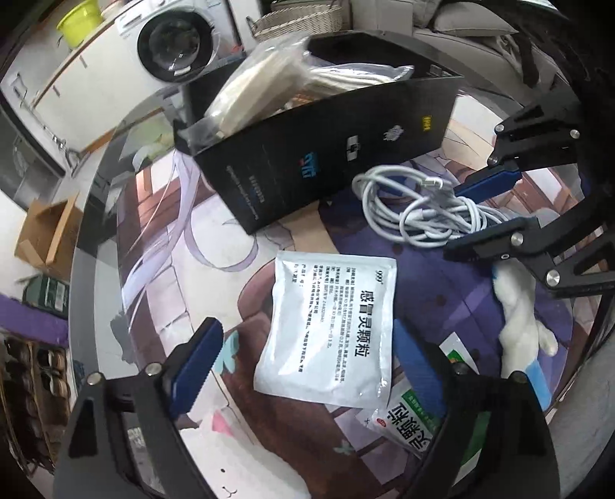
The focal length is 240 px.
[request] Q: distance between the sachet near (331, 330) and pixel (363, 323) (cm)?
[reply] 1.7
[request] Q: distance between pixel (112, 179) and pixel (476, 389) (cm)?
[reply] 39.3
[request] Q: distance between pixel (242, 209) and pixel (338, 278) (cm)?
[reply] 6.5
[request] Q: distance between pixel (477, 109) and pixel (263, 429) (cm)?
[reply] 36.2
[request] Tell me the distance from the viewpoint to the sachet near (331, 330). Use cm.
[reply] 11.7
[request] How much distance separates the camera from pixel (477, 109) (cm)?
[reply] 18.5
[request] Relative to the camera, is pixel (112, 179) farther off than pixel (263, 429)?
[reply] yes
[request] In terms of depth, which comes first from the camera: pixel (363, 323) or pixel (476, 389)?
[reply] pixel (476, 389)
